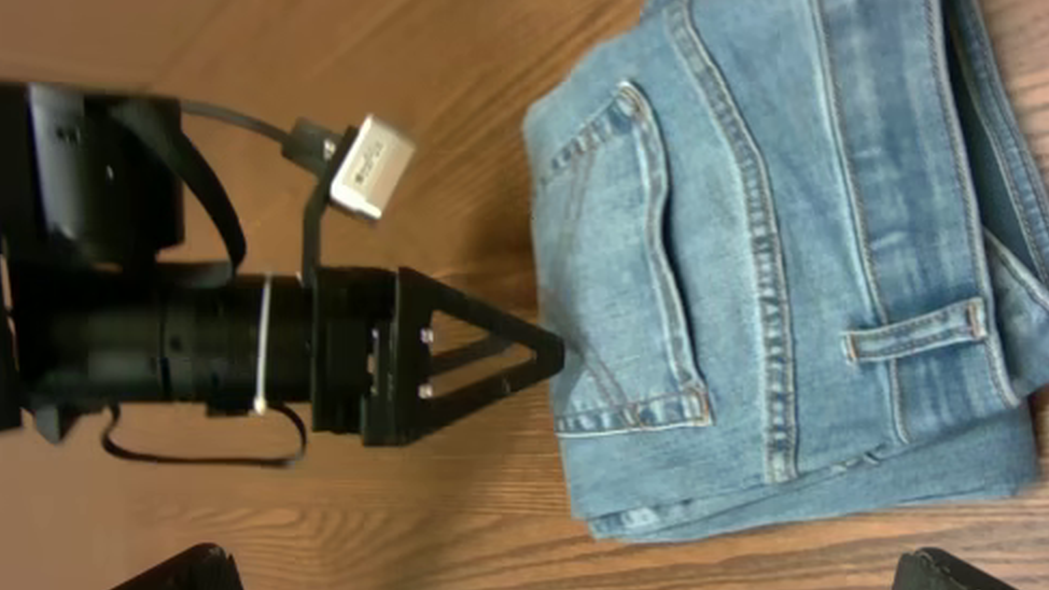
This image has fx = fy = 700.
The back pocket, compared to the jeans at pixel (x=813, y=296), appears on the left side in the image.
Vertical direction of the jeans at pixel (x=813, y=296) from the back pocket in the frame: up
